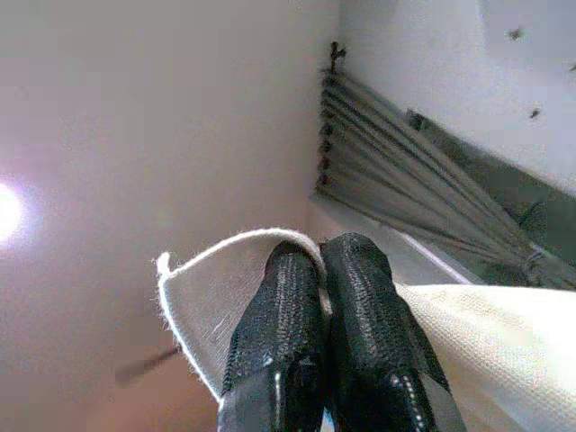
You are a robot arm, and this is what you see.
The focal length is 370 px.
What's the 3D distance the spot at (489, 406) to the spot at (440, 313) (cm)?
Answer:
Approximately 2 centimetres.
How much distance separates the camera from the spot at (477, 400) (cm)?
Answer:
Approximately 9 centimetres.
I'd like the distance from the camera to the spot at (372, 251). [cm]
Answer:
Approximately 9 centimetres.
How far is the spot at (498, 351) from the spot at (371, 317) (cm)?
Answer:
Approximately 5 centimetres.
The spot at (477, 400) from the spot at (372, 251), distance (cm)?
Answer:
Approximately 4 centimetres.
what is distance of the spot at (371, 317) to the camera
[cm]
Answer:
Approximately 6 centimetres.
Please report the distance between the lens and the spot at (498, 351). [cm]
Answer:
Approximately 9 centimetres.
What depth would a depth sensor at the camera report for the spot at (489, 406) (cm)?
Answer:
Approximately 8 centimetres.
